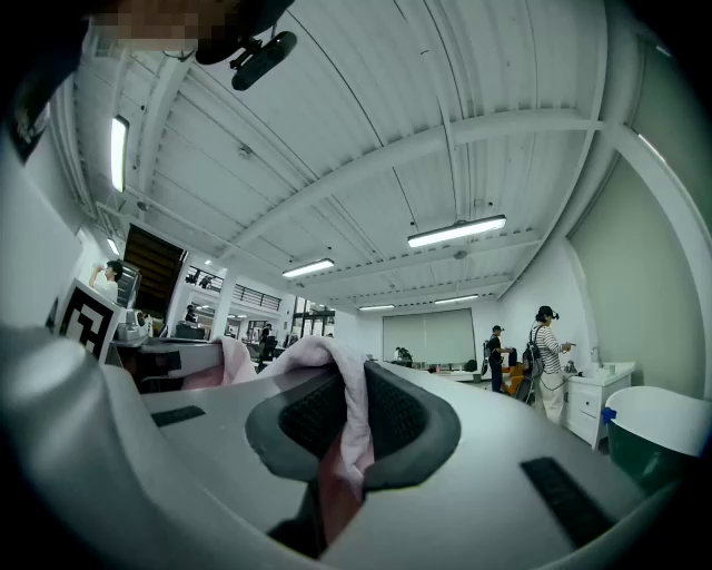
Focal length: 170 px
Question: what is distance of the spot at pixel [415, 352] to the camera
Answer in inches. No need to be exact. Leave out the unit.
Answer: 219

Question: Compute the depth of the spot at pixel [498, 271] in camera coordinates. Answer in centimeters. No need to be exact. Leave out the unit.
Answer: 333

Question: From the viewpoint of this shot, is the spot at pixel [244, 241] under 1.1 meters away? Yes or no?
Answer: no

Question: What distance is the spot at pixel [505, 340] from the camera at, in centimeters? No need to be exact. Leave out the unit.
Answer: 410

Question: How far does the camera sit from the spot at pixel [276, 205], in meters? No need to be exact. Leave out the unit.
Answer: 2.01

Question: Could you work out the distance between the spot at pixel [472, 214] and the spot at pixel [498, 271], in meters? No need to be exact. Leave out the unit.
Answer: 2.42

